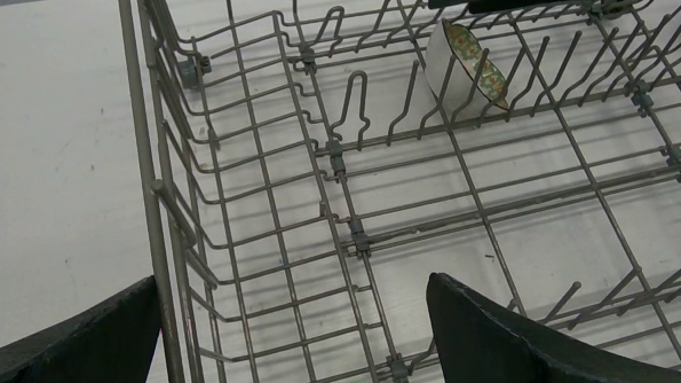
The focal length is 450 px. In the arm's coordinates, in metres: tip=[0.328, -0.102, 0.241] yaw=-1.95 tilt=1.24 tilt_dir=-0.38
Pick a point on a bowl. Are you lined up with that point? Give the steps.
Bowl: at (469, 67)
Going straight down, the gripper lands at: (302, 347)
Error right in the image ≈ 0.141 m
Error up in the image ≈ 0.229 m
Image right, in the arm's axes = (cos(yaw), sin(yaw)) = (cos(-1.95), sin(-1.95)) = (-0.370, -0.929)
Image up, in the arm's axes = (-sin(yaw), cos(yaw)) = (0.929, -0.370)
Move = error right × image right + error up × image up = 0.141 × (-0.370, -0.929) + 0.229 × (0.929, -0.370) = (0.161, -0.216) m
Goal = tip + move = (0.328, -0.102) + (0.161, -0.216) = (0.489, -0.318) m
Distance to move = √(0.161² + (-0.216)²) = 0.269 m
Lined up (within 0.02 m)? 0.269 ≥ 0.02, so no
